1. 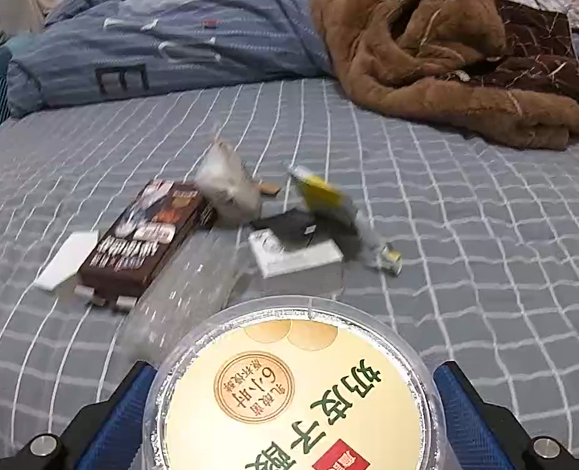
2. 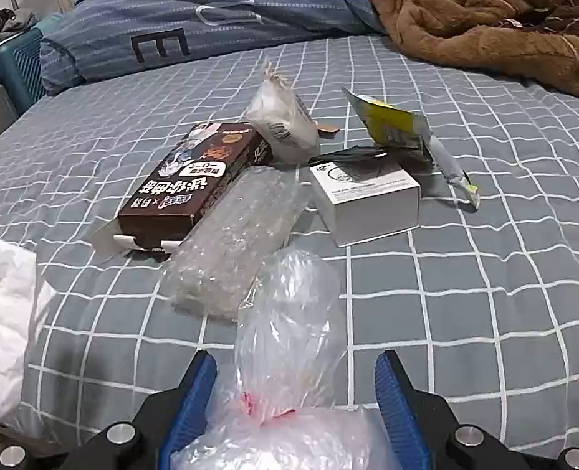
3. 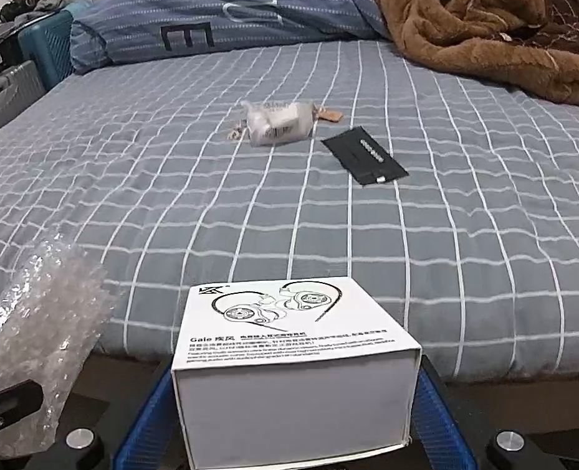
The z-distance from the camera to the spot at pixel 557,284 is 27.5 cm.
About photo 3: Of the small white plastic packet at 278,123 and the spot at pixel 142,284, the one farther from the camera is the small white plastic packet at 278,123.
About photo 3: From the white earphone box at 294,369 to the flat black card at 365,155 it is 38.3 cm.
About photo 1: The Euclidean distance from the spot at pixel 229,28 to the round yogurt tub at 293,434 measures 93.7 cm.
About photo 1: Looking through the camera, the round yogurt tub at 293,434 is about 8.8 cm away.
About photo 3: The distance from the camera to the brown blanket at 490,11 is 66.4 cm.
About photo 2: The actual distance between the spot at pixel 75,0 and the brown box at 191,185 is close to 118.2 cm.
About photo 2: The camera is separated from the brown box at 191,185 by 31.4 cm.
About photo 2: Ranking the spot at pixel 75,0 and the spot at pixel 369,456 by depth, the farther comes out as the spot at pixel 75,0.
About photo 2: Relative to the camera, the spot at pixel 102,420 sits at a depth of 22.5 cm.
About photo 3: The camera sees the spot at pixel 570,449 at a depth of 53.9 cm.
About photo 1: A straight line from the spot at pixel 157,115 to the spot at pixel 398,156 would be 54.0 cm long.
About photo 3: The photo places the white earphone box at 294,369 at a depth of 9.6 cm.
